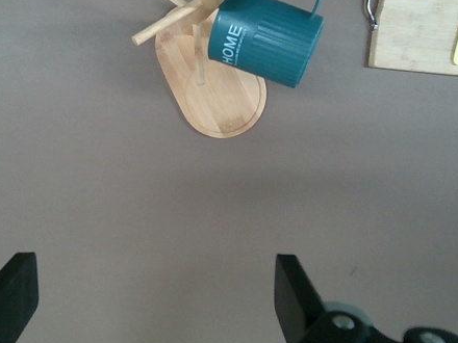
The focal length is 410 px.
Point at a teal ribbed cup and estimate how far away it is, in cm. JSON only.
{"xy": [262, 35], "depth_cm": 37.7}
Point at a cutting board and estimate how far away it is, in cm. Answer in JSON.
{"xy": [414, 37], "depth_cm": 64.3}
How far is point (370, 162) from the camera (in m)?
0.677
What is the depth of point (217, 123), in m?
0.635
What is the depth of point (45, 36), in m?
0.608
